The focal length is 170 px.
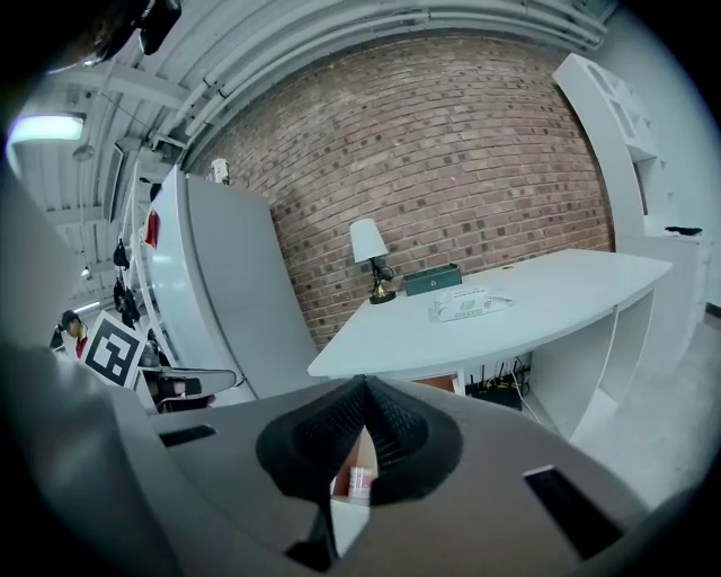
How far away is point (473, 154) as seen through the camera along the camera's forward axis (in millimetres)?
675

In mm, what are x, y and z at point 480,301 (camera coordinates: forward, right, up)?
(370, 299, -33)

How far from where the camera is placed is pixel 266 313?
29.74 inches

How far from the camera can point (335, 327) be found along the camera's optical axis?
1.07 metres

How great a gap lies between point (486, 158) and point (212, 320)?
4.835 feet

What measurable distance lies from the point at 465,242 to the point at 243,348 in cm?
114.4

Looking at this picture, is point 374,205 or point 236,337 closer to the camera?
point 236,337

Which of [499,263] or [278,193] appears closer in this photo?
[499,263]

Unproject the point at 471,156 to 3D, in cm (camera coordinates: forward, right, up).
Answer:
(68.0, 59.9, 71.0)

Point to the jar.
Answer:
[358, 482]

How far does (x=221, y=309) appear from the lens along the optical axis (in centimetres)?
53.7

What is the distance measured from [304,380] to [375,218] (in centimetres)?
98.5

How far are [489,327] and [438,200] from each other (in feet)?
2.36

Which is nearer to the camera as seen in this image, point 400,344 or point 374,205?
point 400,344

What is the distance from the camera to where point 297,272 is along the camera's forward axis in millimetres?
1050

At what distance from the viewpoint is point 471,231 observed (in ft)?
2.53

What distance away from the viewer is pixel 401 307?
660 mm

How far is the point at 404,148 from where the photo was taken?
29.78 inches
